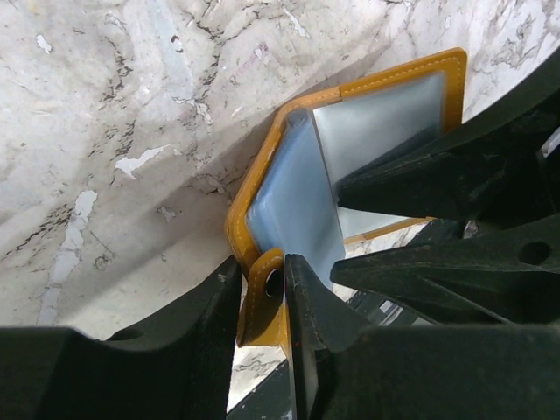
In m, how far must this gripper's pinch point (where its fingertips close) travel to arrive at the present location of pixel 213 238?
0.035

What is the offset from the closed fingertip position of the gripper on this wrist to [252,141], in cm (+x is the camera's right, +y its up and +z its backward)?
(-0.6, 5.1, -1.9)

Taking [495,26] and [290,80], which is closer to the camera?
[290,80]

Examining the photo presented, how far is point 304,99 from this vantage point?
17.1cm

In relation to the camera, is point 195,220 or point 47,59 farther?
point 195,220

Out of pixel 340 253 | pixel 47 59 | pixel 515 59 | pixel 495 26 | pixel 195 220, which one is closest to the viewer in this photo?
pixel 47 59

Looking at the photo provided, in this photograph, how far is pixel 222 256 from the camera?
181 mm

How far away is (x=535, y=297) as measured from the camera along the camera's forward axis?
14.6cm

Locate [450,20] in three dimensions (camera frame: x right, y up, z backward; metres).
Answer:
(0.107, 0.119, -0.236)

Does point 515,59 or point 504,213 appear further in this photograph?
point 515,59

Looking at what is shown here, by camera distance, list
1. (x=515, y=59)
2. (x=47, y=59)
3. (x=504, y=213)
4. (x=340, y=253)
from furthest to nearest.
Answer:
(x=515, y=59) > (x=340, y=253) > (x=504, y=213) > (x=47, y=59)

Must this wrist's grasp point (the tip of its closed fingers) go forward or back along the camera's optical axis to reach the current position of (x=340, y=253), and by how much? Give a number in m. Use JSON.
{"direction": "forward", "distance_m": 0.069}

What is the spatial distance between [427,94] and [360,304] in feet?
0.609

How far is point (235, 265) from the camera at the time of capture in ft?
0.423

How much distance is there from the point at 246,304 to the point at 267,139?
0.220 feet

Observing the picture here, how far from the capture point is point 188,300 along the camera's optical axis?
0.313 ft

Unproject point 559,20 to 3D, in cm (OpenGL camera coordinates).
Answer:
(27.0, 18.3, -36.4)

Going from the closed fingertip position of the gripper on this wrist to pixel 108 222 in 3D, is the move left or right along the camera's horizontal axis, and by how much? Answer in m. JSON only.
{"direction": "left", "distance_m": 0.055}

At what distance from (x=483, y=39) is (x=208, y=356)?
0.300m

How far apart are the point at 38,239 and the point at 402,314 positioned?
1.058 ft

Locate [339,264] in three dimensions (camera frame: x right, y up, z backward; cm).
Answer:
(2.6, -2.4, -16.7)

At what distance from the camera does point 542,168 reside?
0.164m

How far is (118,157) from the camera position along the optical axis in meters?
0.131

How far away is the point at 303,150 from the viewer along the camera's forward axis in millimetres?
162

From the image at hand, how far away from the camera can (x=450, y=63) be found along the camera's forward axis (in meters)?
0.166

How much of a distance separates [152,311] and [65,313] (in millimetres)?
36
